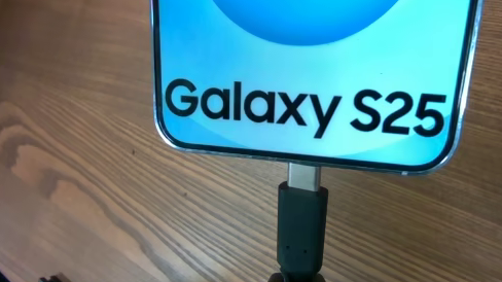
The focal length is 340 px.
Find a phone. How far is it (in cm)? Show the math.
Location: (314, 70)
Endpoints: (154, 78), (469, 78)
Apparent span = 469 − 154 = 315 px
Physical span ≈ 6.9 cm
Distance from the camera = focal length × physical span ÷ apparent span = 340 × 6.9 ÷ 315 = 7.4 cm
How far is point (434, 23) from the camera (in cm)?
6.5
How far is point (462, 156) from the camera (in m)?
0.255
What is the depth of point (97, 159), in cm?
44.1
